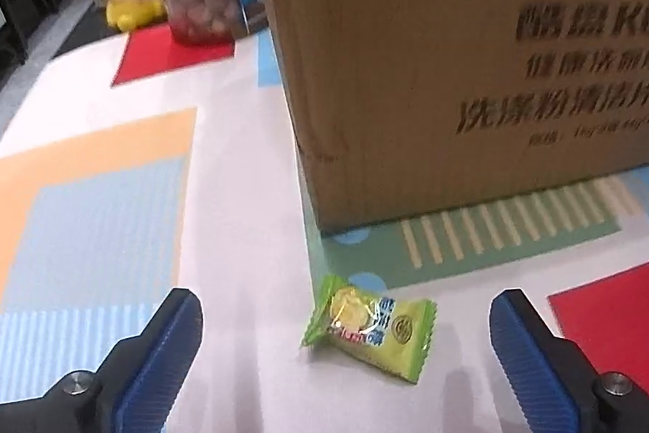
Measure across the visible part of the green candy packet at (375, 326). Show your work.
True span ~ 4.1 cm
Endpoints: (316, 306), (429, 344)
Apparent span = sqrt((429 - 316)**2 + (344 - 306)**2) = 119 px
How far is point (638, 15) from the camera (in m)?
0.119
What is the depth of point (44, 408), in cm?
6.0
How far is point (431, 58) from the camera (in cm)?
12.3
